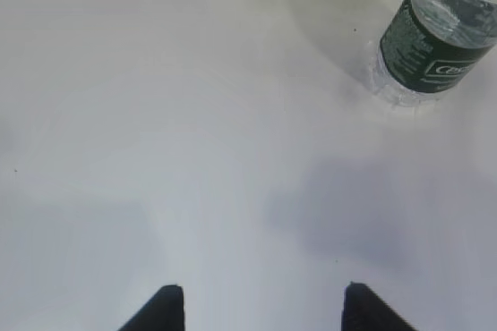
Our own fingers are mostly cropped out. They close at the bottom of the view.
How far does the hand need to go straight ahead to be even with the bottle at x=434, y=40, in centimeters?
16.2 centimeters ahead.
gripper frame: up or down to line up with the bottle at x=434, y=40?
Move the gripper up.
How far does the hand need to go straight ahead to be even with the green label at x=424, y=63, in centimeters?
17.6 centimeters ahead.
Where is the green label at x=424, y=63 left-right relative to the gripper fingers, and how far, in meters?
Looks like 0.098 meters right.
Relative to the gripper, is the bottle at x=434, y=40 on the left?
no
